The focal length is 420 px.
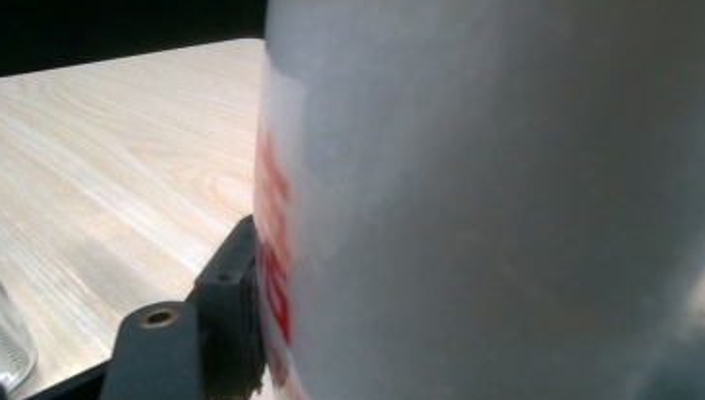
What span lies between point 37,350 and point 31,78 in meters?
0.424

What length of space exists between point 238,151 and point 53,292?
0.161m

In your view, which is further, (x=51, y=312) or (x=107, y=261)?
(x=107, y=261)

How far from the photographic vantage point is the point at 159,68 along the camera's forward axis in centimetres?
50.8

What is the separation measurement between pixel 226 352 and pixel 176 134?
314mm

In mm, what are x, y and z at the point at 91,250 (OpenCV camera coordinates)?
(-137, 26, 219)

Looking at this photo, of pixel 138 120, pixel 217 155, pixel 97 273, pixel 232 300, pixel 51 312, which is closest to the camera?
pixel 232 300

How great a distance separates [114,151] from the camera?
318mm

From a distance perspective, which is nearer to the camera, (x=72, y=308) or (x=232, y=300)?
(x=232, y=300)

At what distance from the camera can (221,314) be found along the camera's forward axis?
0.070m

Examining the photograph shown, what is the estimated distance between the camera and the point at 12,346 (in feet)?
0.510

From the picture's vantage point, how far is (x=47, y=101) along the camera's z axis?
1.332ft

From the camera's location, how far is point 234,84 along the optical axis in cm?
46.6

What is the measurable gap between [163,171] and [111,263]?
9.9 centimetres

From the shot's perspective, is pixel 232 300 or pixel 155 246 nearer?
pixel 232 300

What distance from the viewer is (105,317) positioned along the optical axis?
0.180 metres

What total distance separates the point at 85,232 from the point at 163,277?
0.216 feet

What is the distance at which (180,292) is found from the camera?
0.194 meters

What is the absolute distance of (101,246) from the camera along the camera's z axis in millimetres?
222

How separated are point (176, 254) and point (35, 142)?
207 mm

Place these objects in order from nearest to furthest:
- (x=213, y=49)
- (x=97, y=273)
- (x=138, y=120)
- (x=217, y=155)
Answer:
(x=97, y=273) → (x=217, y=155) → (x=138, y=120) → (x=213, y=49)

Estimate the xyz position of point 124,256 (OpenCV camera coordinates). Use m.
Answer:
(-0.117, 0.029, 0.216)

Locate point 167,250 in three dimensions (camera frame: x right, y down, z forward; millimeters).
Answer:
(-97, 26, 220)
